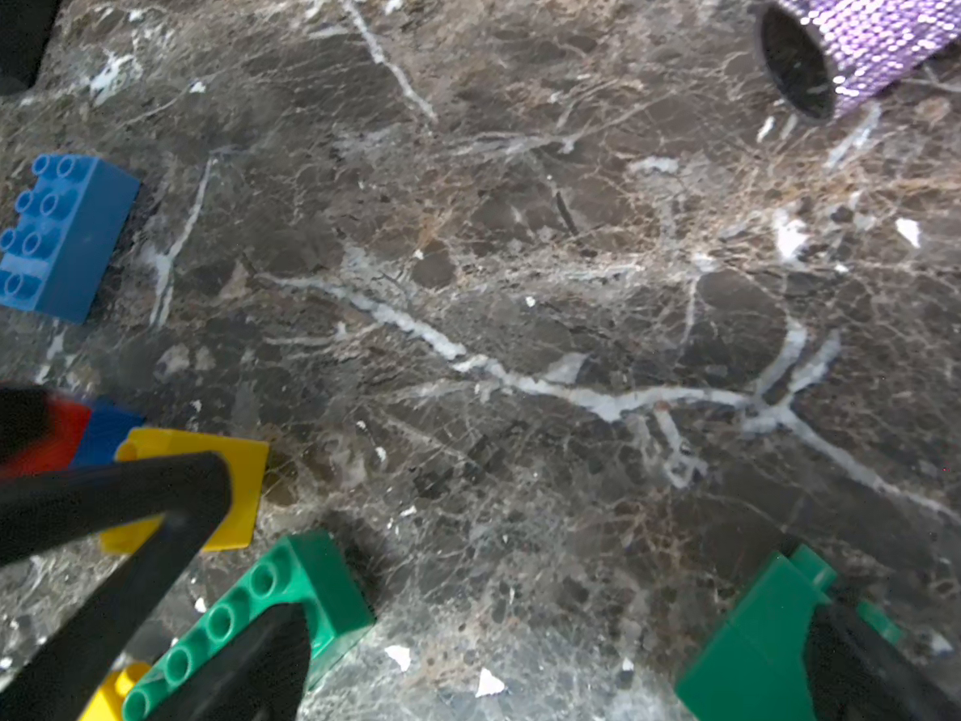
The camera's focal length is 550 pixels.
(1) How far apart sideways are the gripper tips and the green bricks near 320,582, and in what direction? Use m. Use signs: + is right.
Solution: -0.067
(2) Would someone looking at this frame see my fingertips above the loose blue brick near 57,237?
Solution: No.
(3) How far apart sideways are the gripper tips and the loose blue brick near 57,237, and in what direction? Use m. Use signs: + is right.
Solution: -0.201
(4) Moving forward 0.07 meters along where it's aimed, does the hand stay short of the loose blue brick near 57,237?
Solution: Yes.
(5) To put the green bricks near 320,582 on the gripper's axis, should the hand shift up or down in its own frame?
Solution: down
